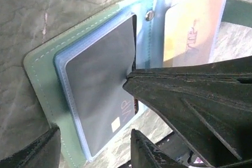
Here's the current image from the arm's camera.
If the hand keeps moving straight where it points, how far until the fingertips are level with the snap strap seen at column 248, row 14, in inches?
Still 4.0 in.

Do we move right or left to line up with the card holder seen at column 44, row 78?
Easy: left.

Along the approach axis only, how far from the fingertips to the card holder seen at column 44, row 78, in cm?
The card holder seen at column 44, row 78 is 0.9 cm ahead.

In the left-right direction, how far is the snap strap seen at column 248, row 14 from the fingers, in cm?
Roughly 11.9 cm right.

